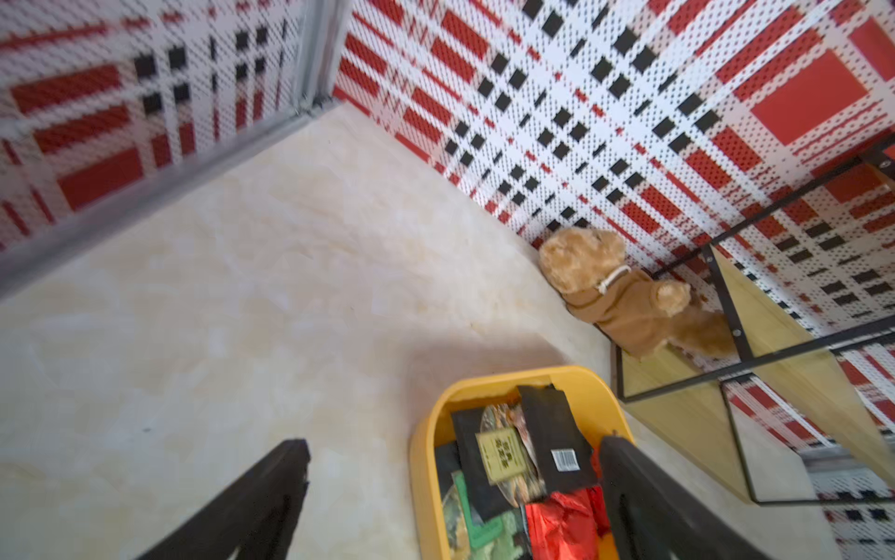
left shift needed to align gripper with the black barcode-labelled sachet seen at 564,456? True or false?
false

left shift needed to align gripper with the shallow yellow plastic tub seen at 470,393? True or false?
false

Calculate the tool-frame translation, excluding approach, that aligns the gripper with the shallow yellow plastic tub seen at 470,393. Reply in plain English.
Aligning the claw with the shallow yellow plastic tub seen at 470,393 in the gripper frame takes 1.8 cm right and 13.4 cm down.

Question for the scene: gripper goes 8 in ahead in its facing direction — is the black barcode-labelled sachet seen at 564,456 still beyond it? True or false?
false

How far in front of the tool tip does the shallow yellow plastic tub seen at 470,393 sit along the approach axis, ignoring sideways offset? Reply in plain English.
For the fingertips to be even with the shallow yellow plastic tub seen at 470,393, the arm must advance 15.2 cm.

